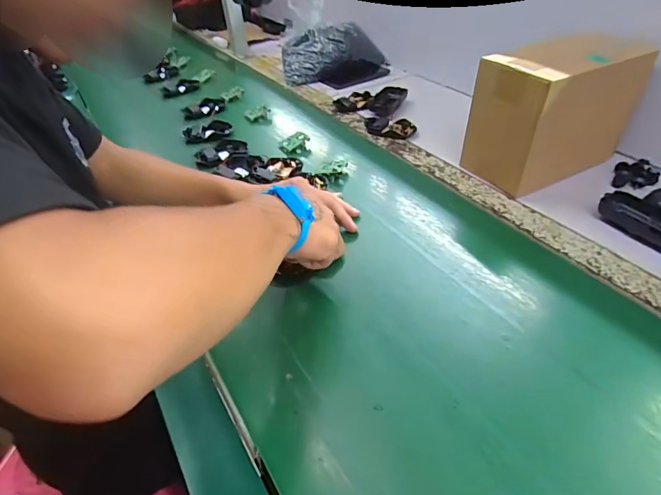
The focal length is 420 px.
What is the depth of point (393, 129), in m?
0.754
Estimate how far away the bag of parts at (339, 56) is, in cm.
98.6
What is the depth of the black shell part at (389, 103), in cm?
84.9
